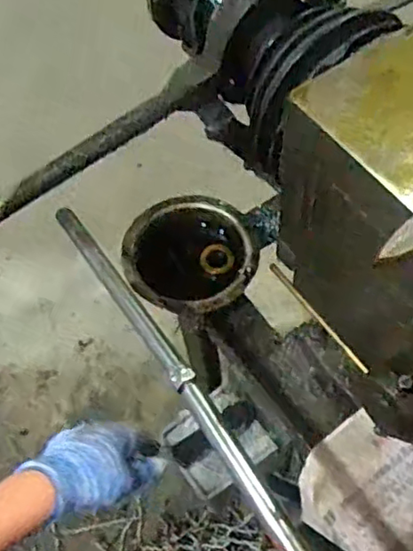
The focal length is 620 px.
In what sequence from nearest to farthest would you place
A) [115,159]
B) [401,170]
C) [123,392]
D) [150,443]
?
[401,170]
[150,443]
[123,392]
[115,159]

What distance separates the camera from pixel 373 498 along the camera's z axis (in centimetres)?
53.9

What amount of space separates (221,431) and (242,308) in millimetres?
250

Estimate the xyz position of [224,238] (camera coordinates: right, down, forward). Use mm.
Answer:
(19, -38, 654)

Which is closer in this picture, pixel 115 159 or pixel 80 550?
pixel 80 550

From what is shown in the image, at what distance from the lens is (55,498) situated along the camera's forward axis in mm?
468

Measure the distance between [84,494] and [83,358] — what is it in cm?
104.3

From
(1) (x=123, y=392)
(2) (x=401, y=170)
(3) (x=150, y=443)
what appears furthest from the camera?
(1) (x=123, y=392)

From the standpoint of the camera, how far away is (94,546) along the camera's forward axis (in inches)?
48.37

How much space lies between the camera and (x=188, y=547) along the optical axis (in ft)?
3.880

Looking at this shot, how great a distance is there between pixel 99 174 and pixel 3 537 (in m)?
1.344

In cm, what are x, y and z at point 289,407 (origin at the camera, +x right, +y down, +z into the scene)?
(8.5, 13.3, 62.0)

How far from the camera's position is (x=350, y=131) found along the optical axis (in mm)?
368

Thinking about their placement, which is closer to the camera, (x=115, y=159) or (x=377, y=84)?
(x=377, y=84)

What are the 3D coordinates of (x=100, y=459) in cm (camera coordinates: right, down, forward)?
(-8.5, 14.8, 50.3)

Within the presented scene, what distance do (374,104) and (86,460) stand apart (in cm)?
34.3

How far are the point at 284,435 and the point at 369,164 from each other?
1.125ft

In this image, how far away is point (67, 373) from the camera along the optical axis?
1494mm

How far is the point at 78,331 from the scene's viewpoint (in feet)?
4.942

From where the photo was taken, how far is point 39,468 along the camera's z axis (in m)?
0.489

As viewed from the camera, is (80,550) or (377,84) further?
(80,550)

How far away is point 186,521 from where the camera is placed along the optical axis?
122.3 centimetres

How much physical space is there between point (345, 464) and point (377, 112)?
0.327 meters
